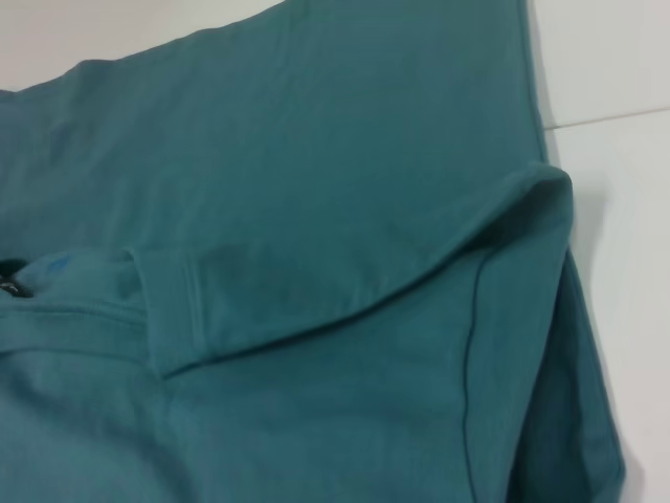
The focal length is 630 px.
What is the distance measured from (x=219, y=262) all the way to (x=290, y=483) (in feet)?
0.443

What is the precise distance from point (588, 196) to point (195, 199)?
0.718 ft

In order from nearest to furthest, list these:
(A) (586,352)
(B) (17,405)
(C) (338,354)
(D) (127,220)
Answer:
1. (A) (586,352)
2. (C) (338,354)
3. (B) (17,405)
4. (D) (127,220)

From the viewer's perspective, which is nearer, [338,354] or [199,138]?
[338,354]

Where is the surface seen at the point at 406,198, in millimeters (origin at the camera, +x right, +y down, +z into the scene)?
(33, -28, 319)

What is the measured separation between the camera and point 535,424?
22.8 centimetres

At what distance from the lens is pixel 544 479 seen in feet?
0.716

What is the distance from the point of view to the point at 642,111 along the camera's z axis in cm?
30.5

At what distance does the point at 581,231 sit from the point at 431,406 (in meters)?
0.101

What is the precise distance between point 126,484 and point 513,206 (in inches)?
7.85

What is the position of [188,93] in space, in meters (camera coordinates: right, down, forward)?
(-0.110, -0.116, 0.462)

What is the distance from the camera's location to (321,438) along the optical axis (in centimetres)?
24.5

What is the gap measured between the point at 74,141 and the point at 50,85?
0.106 meters

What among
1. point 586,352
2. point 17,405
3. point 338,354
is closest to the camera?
point 586,352

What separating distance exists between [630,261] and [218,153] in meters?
0.251

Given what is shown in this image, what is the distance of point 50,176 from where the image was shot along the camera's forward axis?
45.0 cm

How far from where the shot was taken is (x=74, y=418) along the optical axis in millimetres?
297

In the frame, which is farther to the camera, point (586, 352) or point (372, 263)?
point (372, 263)

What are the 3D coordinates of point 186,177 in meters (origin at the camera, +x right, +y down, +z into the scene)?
(-0.096, -0.048, 0.396)

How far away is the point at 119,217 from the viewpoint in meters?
0.393

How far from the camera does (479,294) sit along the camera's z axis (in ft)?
0.862

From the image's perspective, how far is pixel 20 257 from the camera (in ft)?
1.309

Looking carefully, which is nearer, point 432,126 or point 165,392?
point 165,392
